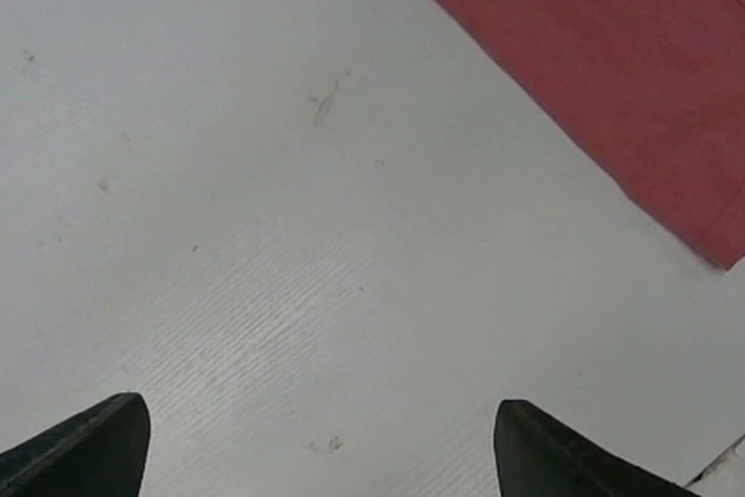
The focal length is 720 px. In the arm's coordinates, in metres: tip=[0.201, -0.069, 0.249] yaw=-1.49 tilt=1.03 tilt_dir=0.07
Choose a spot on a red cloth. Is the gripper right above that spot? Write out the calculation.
Red cloth: at (657, 15)
Where the gripper would land: (325, 425)
Offset right in the image ≈ 0.186 m
Offset up in the image ≈ 0.233 m
Image right, in the arm's axes = (cos(yaw), sin(yaw)) = (cos(-1.49), sin(-1.49)) = (0.081, -0.997)
Image up, in the arm's axes = (-sin(yaw), cos(yaw)) = (0.997, 0.081)
Move = offset right × image right + offset up × image up = 0.186 × (0.081, -0.997) + 0.233 × (0.997, 0.081) = (0.247, -0.167) m
Goal = tip + move = (0.201, -0.069) + (0.247, -0.167) = (0.448, -0.236) m
Distance to move = √(0.247² + (-0.167)²) = 0.298 m
Lined up (within 0.02 m)? 0.298 ≥ 0.02, so no
